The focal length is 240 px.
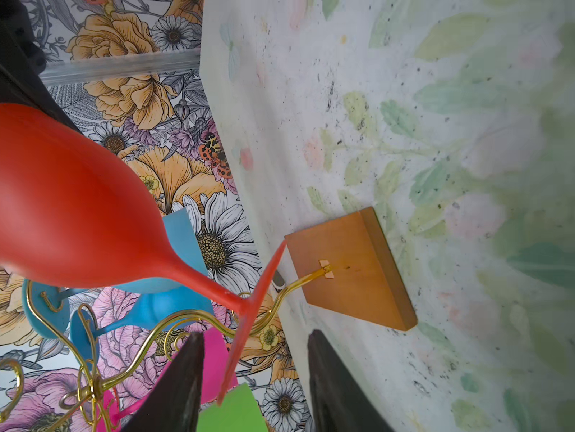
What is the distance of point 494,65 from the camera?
0.160 metres

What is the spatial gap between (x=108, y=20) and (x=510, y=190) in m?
0.823

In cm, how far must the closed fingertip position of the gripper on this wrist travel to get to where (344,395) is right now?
3.6

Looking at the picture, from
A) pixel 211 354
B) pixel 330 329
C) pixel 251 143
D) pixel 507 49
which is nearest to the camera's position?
pixel 507 49

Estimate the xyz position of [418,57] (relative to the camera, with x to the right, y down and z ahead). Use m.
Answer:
(0.096, -0.111, 0.193)

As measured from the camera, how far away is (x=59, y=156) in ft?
0.334

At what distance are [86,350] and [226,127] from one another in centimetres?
53.8

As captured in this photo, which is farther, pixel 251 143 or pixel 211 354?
pixel 251 143

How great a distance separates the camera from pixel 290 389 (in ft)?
2.341

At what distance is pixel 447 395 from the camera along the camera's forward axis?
10.58 inches

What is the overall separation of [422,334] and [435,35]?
24.9 centimetres

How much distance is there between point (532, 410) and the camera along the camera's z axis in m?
0.206

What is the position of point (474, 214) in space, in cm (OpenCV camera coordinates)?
(13.3, -0.2, 19.6)

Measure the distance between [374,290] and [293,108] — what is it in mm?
246

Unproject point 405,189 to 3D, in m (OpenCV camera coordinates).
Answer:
(0.105, -0.023, 0.236)

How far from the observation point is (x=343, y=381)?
74 millimetres

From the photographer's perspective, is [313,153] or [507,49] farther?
[313,153]

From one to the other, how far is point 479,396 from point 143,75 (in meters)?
0.943

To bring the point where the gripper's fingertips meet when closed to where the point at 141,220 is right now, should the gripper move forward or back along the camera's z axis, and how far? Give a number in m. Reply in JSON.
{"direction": "forward", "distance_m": 0.021}

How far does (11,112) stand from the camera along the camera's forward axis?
0.337 feet

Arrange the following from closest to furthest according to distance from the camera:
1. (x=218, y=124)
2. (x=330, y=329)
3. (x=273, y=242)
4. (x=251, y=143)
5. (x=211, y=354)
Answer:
(x=211, y=354), (x=330, y=329), (x=251, y=143), (x=273, y=242), (x=218, y=124)

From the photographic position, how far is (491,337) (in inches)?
8.42

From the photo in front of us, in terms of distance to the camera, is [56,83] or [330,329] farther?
[56,83]

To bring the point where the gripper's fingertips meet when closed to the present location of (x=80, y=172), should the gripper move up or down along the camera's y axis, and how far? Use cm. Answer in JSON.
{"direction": "up", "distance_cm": 6.7}

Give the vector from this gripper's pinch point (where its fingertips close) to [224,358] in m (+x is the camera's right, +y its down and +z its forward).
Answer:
(-0.075, 0.134, 0.235)

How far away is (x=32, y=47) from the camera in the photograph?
0.154 metres

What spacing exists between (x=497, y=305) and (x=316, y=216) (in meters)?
0.218
